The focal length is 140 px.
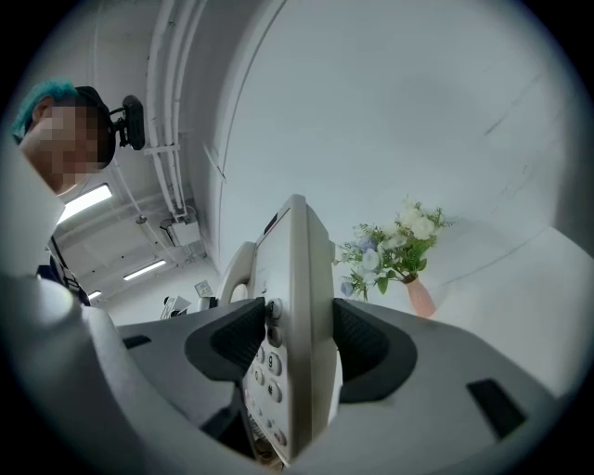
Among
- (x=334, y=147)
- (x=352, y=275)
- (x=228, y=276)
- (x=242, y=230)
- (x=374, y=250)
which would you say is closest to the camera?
(x=228, y=276)

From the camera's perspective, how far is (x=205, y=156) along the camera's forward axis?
58.37 inches

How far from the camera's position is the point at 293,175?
61.9cm

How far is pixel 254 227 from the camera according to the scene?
108.7 centimetres

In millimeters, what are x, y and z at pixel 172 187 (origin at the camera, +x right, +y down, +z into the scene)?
(-1976, -701, 1736)

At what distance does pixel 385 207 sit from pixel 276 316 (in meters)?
0.447

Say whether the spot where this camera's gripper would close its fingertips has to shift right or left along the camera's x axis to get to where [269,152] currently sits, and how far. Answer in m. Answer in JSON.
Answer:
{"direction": "left", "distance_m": 0.136}

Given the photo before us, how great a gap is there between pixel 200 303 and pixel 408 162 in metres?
0.538

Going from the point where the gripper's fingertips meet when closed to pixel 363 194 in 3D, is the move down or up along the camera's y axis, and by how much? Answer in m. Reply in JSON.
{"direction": "up", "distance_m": 0.178}

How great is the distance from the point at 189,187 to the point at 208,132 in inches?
66.85

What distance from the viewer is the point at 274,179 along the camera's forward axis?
0.724m

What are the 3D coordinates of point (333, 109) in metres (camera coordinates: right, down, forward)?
(0.127, -0.419, 0.382)

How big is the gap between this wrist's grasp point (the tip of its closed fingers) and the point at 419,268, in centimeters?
35.6

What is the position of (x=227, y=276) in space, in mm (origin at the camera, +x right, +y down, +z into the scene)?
(-92, 60, 171)

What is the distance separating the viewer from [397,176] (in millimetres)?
337

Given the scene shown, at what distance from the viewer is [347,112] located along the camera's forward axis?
1.173 feet

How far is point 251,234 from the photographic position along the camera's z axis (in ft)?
3.848

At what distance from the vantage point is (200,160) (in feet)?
5.485

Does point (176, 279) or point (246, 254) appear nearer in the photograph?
point (246, 254)

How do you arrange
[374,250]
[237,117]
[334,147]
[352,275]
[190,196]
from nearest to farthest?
[374,250]
[352,275]
[334,147]
[237,117]
[190,196]

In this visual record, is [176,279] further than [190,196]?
Yes

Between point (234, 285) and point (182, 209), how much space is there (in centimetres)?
266.8

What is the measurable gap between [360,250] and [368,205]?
0.577ft

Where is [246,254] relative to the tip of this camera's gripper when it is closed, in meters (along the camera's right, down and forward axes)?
(-0.061, -0.022, 0.075)

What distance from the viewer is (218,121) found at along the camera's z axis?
1.016 m

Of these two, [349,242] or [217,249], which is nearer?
[349,242]

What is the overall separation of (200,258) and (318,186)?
536.0 cm
